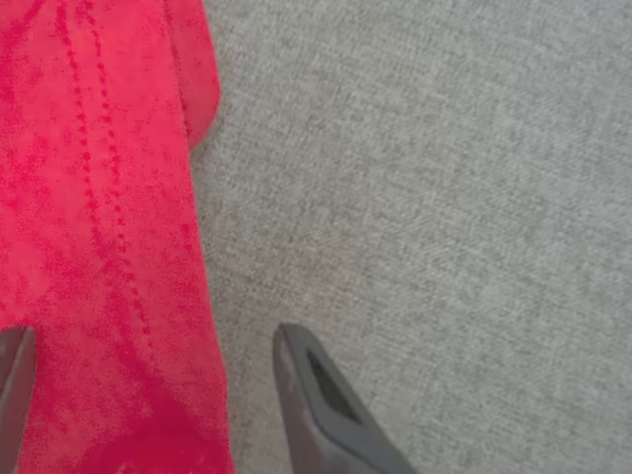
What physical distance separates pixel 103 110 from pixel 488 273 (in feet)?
0.280

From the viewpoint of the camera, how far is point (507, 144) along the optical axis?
140 millimetres

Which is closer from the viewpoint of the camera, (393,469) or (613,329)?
(393,469)

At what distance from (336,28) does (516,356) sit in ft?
0.264

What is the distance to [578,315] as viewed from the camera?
12.8 centimetres

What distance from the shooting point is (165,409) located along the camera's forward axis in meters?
0.111

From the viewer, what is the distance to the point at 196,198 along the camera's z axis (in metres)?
0.125

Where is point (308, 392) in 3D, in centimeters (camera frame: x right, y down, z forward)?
(-0.1, 2.4, 9.3)

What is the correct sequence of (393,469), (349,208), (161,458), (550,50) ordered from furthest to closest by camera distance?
(550,50), (349,208), (161,458), (393,469)

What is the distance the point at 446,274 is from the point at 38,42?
10.0cm

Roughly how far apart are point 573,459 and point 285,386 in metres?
0.058

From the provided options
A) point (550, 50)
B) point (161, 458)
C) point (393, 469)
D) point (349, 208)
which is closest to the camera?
point (393, 469)

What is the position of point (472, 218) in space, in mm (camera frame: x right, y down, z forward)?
(31, -3, 132)

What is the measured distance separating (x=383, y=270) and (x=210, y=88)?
0.176 feet

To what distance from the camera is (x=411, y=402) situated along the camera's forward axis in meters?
0.117

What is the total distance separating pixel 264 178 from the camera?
12.9cm

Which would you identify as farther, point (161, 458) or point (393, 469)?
point (161, 458)

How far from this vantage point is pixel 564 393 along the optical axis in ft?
0.399

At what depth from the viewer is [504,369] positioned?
12.2 cm

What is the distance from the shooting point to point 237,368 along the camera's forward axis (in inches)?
4.54

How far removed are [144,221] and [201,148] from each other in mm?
21

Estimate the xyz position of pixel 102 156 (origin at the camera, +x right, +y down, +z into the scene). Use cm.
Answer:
(-4.4, -1.7, 12.1)

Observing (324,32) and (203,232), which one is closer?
(203,232)
